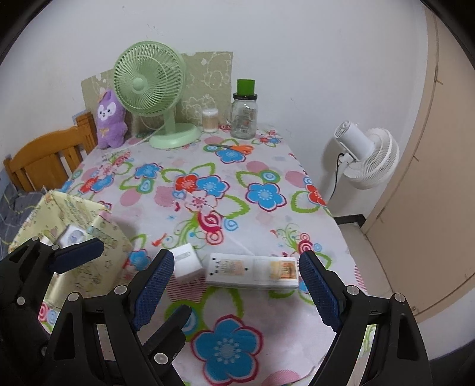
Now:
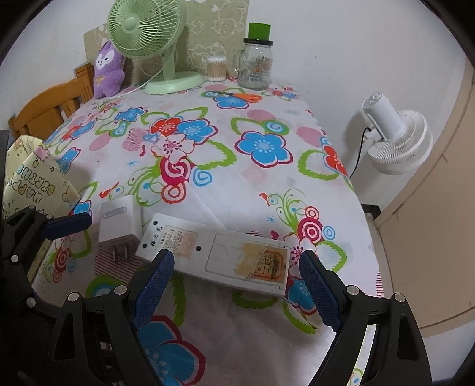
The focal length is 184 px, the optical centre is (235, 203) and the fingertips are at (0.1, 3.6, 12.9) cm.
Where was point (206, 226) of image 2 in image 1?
[244, 256]
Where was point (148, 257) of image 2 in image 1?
[217, 280]
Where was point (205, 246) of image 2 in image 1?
[249, 267]
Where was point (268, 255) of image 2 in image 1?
[285, 265]
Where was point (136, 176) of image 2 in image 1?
[180, 228]
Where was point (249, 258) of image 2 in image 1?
[275, 269]
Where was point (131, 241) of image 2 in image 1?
[201, 272]
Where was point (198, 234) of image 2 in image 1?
[243, 261]
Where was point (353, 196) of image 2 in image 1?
[331, 220]
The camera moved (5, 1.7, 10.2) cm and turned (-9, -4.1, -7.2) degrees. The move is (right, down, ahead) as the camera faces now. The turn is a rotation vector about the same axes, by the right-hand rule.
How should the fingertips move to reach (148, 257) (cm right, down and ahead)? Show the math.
Match in image 1: (217, 280)
Lens distortion: too large to triangulate
Depth: about 12.6 cm
Right of the camera: about -6.7 cm
Down from the camera: about 4.2 cm
Offset = (right, down, depth) - fingertips = (-6.7, 4.2, 12.6) - (0.1, 3.6, 12.9) = (-6.8, 0.6, -0.3) cm
Between the fingers? no
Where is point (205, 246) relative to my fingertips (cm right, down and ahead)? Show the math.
Match in image 1: (249, 267)
Lens distortion: small
Without the rotation = (249, 267) rotated by (9, 4.1, 7.2) degrees = (255, 238)
Parallax in x = 255 - 205 = 50 px
Pixels from centre = 255 - 235 = 20 px
Depth = (focal length * move right - pixels from centre * move ahead) / parallax = (184 * 5 - 20 * 10.2) / 50 = (920 - 204) / 50 = 716 / 50 = 14.3 cm
Right of the camera: about -2.5 cm
Down from the camera: about 3.4 cm
Offset = (right, down, depth) - fingertips = (-2.5, 3.4, 14.3) - (0.1, 3.6, 12.9) = (-2.6, -0.2, 1.4) cm
Between the fingers? maybe
